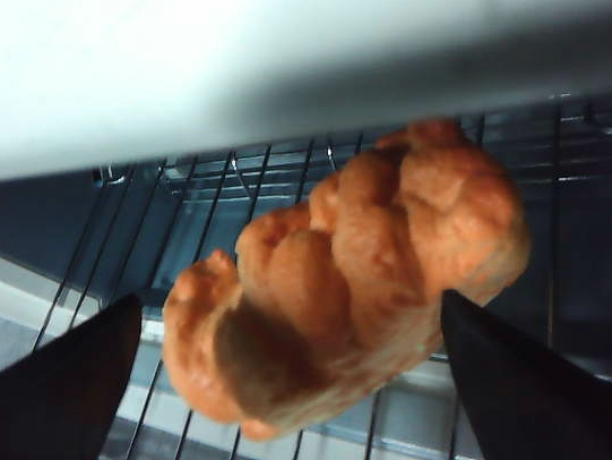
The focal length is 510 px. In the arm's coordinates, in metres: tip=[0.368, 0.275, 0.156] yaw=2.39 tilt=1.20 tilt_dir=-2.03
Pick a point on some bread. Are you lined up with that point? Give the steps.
Bread: at (350, 279)
Where the gripper would land, going straight down: (294, 309)
Gap right in the image ≈ 0.015 m
Gap up in the image ≈ 0.004 m
Image right, in the arm's axes = (cos(yaw), sin(yaw)) = (cos(2.39), sin(2.39)) = (-0.731, 0.683)
Image up, in the arm's axes = (-sin(yaw), cos(yaw)) = (-0.683, -0.731)
Move = gap right * image right + gap up * image up = 0.015 * (-0.731, 0.683) + 0.004 * (-0.683, -0.731) = (-0.014, 0.007) m
Target = tip + move = (0.368, 0.275) + (-0.014, 0.007) = (0.354, 0.282) m
Distance to move = sqrt((-0.014)^2 + 0.007^2) = 0.016 m
Lined up (within 0.02 m)? 0.016 < 0.02, so yes
